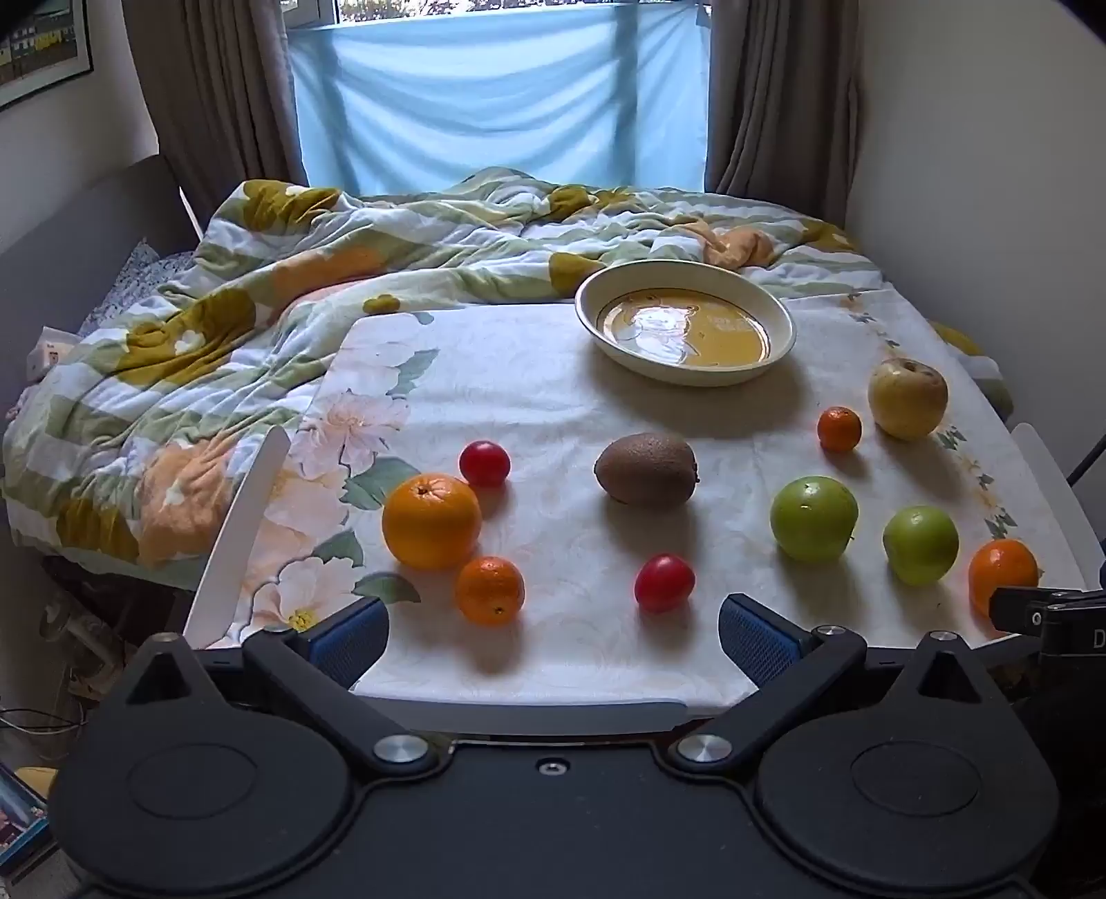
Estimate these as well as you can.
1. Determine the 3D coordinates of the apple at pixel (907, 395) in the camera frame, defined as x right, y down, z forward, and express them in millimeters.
268, -67, 319
